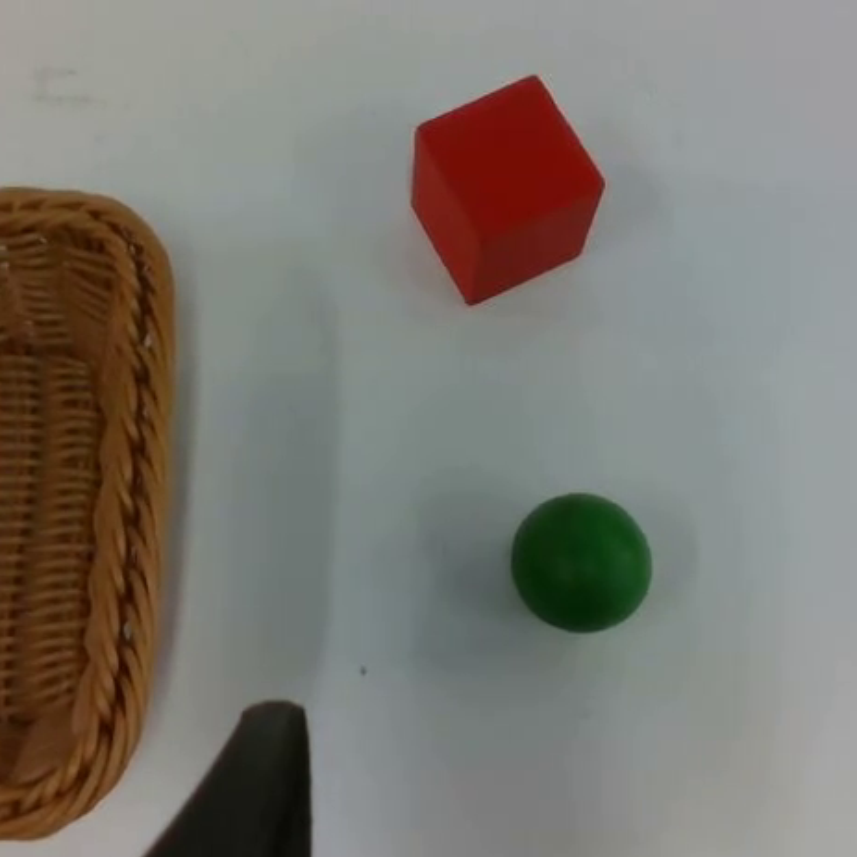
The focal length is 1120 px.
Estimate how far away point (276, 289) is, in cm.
42.1
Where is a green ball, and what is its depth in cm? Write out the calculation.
Position in the image: (582, 561)
Edges: (530, 513), (631, 613)
Apparent size = √((631 − 530)² + (613 − 513)²) = 142 px
Actual size ≈ 4.4 cm
Depth = focal length × actual size ÷ apparent size = 1120 × 4.4 ÷ 142 = 34.7 cm
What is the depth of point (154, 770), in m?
0.361
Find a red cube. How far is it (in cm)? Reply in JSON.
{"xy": [508, 186], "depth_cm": 37.9}
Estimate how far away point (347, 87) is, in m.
0.451
